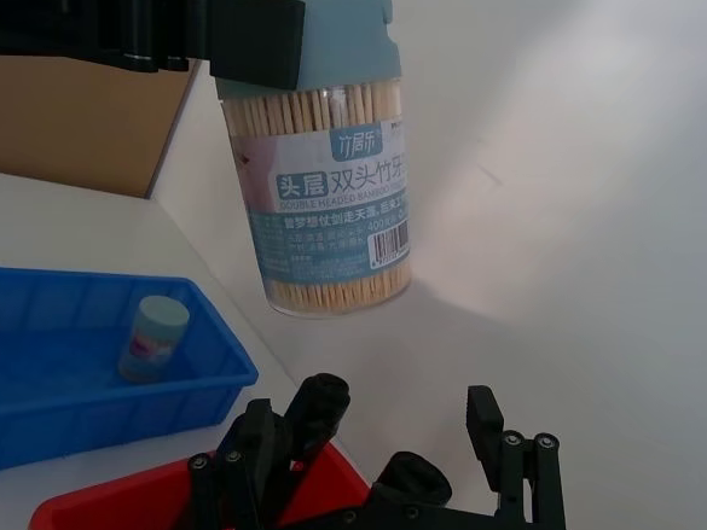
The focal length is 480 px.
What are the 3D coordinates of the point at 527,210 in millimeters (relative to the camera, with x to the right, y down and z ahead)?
(164, -51, 444)

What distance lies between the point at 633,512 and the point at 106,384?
0.482m

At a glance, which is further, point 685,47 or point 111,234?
point 111,234

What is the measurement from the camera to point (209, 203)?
77.4 cm

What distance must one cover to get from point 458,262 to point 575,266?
114 mm

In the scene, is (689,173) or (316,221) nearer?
(316,221)

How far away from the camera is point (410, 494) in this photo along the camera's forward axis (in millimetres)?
312

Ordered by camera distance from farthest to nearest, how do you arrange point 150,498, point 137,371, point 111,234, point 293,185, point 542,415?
point 111,234 → point 137,371 → point 542,415 → point 150,498 → point 293,185

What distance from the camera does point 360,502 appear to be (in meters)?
0.416

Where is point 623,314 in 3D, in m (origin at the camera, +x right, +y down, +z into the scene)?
(0.221, 0.041, 0.386)

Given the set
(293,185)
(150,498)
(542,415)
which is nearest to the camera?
(293,185)

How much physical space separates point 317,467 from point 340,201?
0.377 metres

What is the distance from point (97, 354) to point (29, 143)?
0.421m

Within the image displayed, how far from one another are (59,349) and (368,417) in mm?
332

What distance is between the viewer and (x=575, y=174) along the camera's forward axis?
1.370 ft

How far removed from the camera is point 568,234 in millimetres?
418

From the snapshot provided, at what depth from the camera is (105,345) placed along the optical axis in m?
0.513

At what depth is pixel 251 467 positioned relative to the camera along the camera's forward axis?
125 mm

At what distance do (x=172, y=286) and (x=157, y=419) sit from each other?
176 mm

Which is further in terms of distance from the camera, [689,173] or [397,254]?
[689,173]

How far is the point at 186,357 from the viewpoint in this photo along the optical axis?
556 mm

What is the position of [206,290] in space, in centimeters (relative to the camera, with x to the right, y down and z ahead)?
(-22.1, 3.8, 71.5)

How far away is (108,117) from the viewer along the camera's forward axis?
0.769 m
